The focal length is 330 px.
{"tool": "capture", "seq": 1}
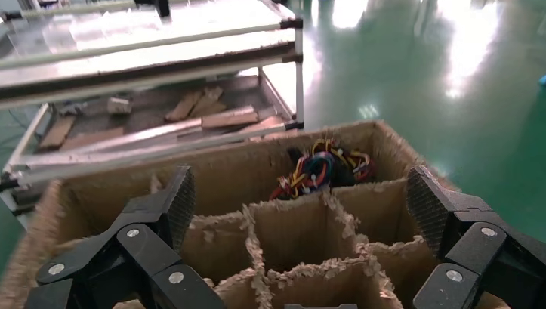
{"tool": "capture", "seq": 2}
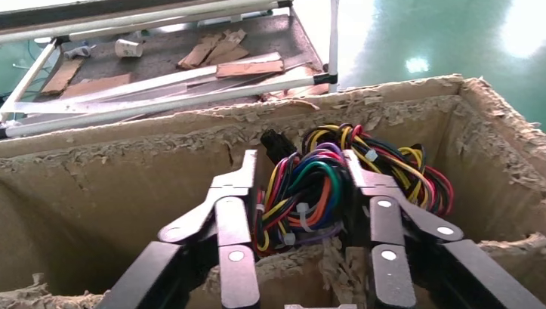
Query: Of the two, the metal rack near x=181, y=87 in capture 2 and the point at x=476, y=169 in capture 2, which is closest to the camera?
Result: The point at x=476, y=169 in capture 2
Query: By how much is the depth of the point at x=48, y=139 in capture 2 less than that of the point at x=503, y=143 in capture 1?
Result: 1.64 m
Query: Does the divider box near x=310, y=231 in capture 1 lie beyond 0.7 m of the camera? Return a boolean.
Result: False
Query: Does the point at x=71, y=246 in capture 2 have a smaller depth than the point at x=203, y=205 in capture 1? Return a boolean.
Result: True
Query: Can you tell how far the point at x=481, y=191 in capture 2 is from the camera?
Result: 0.18 m
